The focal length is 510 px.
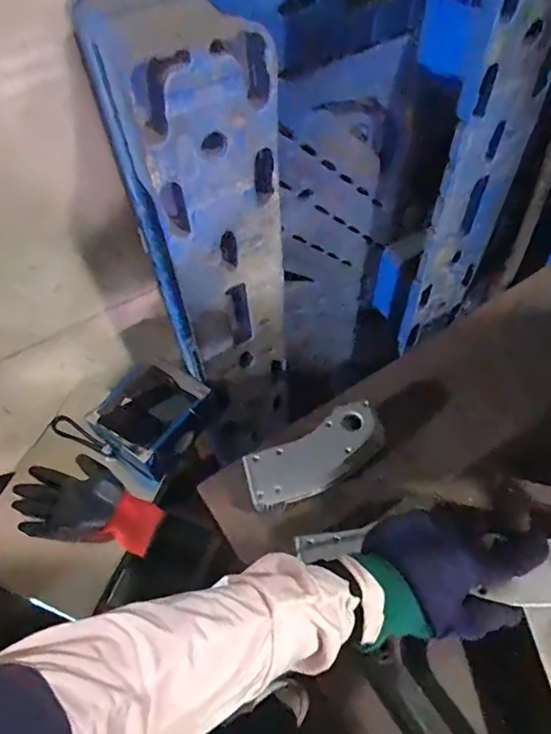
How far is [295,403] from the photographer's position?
1152mm

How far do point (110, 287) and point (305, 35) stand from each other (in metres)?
0.45

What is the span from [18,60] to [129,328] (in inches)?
16.85

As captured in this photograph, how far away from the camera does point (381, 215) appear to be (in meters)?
0.90

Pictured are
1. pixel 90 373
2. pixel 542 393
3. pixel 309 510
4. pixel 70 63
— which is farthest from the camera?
pixel 90 373

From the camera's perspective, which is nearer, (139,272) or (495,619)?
(495,619)

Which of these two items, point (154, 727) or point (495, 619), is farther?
point (495, 619)

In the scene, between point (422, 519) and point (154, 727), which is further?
point (422, 519)

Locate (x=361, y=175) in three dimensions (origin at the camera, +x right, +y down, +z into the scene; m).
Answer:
(0.138, -0.307, 0.814)

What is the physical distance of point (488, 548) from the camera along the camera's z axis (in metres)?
0.45

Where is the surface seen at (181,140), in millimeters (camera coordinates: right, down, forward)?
(-88, -213, 479)

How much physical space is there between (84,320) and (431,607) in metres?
0.65

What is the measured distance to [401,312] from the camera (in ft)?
3.31

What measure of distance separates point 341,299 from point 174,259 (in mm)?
485

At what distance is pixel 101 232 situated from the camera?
0.73 m

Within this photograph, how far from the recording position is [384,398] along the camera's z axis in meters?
0.71

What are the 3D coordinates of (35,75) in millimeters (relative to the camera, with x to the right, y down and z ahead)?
(-270, -329, 573)

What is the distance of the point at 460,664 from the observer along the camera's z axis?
487mm

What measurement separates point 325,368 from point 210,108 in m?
0.76

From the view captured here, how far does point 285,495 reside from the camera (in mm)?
589

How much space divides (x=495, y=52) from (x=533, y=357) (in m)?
0.44

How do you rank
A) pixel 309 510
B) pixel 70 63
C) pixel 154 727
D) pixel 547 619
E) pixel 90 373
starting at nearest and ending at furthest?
1. pixel 154 727
2. pixel 547 619
3. pixel 70 63
4. pixel 309 510
5. pixel 90 373

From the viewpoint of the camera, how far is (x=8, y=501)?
74.7 cm
